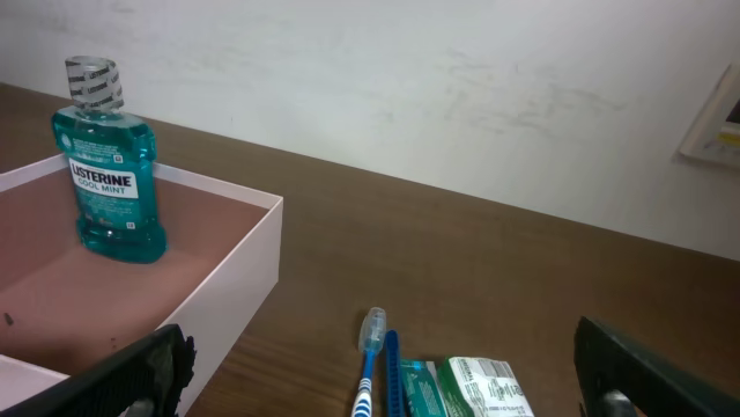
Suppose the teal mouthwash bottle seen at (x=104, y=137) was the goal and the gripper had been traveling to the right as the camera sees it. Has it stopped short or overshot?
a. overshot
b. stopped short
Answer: a. overshot
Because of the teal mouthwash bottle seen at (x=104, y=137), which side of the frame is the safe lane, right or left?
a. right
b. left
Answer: a. right
